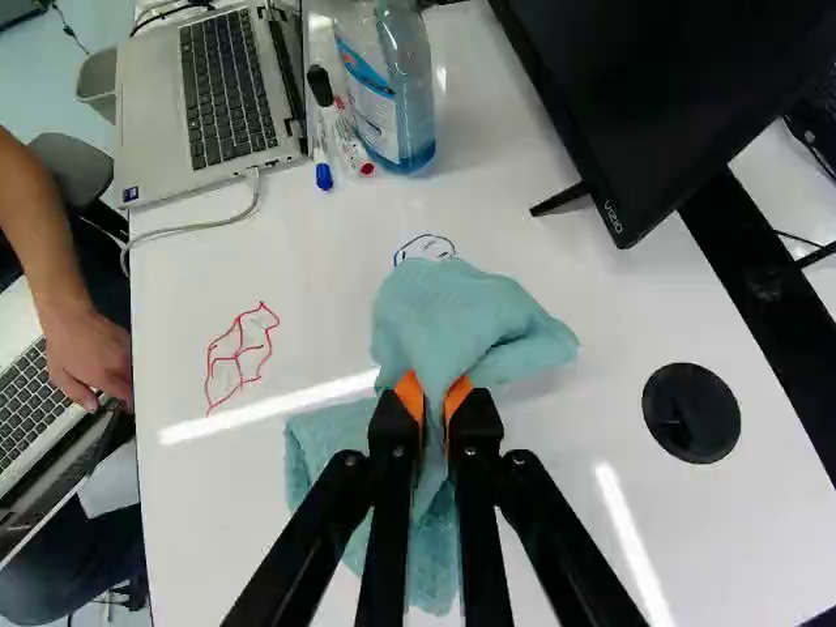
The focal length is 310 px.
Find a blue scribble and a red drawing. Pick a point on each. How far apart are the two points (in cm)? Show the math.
Blue scribble: at (426, 247), depth ≈ 33.9 cm
Red drawing: at (242, 355), depth ≈ 31.1 cm
Gap in the image plane ≈ 21.7 cm
Depth gap = 33.9 − 31.1 = 2.8 cm
Total distance = √(gap in the image plane² + depth gap²) = √(21.7² + 2.8²) = 21.9 cm
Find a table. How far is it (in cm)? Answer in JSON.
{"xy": [588, 406], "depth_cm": 28.8}
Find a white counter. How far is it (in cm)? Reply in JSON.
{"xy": [549, 268], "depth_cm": 32.9}
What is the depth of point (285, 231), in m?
0.349
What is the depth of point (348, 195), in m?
0.361
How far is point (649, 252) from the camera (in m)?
0.332
